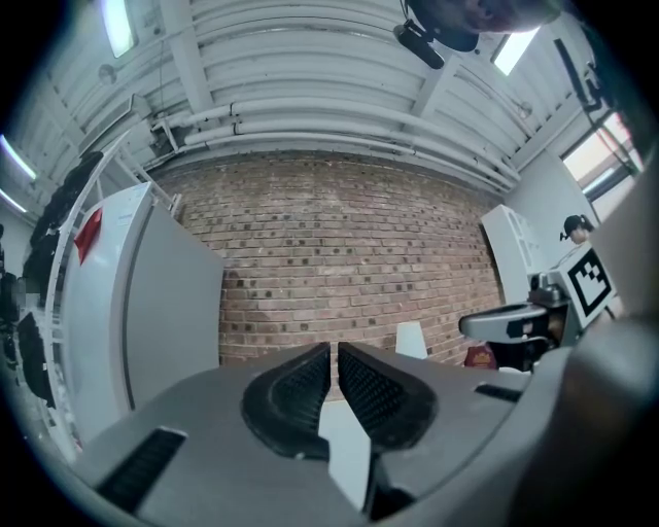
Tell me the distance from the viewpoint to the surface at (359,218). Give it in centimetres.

around 98.0 centimetres

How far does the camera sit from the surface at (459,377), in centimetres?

around 4.8 centimetres

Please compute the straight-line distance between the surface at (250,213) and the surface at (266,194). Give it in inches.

around 7.1 inches

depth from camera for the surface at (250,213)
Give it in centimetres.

around 90.6 centimetres

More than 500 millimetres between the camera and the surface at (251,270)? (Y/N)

Y

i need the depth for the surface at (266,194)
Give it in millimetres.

around 965 millimetres

